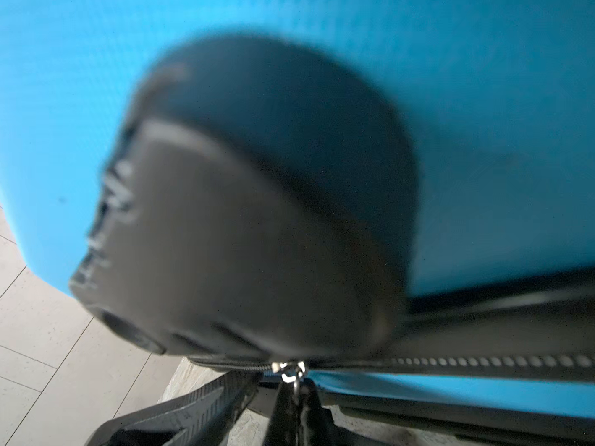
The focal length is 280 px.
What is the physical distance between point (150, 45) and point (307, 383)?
8.9 centimetres

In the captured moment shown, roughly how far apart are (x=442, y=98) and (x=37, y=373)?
0.695m

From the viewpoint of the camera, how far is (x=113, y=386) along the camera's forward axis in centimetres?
51.7

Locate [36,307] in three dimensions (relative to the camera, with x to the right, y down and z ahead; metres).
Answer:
(-0.464, 0.141, 0.485)

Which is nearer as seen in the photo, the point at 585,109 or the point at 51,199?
the point at 585,109

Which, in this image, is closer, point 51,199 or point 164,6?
point 164,6

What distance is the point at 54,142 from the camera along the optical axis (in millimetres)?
54

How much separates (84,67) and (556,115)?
2.68 inches

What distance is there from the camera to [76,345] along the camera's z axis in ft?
1.647

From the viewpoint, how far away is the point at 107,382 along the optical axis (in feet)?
1.687

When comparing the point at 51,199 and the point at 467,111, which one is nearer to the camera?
the point at 467,111

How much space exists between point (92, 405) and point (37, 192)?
0.626 m

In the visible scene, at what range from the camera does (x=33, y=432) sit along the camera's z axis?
460 mm

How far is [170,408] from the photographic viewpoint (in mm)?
135

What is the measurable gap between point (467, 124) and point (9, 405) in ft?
2.367

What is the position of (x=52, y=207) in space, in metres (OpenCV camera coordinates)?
(-0.060, -0.004, 0.067)

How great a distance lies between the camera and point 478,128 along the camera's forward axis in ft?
0.131

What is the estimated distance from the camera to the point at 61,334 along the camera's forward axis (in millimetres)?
495

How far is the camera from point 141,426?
0.425 feet

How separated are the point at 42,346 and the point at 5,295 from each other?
103 millimetres

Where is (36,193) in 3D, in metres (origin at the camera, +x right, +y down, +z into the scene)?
(-0.062, -0.007, 0.066)
